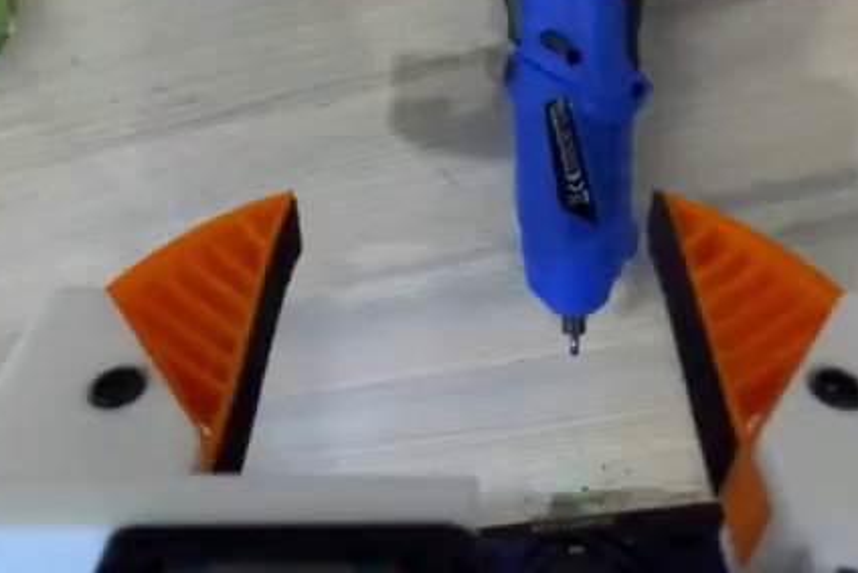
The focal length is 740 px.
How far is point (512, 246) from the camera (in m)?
0.343
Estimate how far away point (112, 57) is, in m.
0.336
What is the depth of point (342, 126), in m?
0.333
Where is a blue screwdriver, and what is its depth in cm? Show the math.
Position in the image: (571, 86)
Edge pixels: (511, 100), (647, 95)
Apparent size = √((647 - 511)² + (100 - 95)²) = 136 px
True size ≈ 5.2 cm
Distance from the camera = focal length · true size / apparent size = 740 · 5.2 / 136 = 28.3 cm
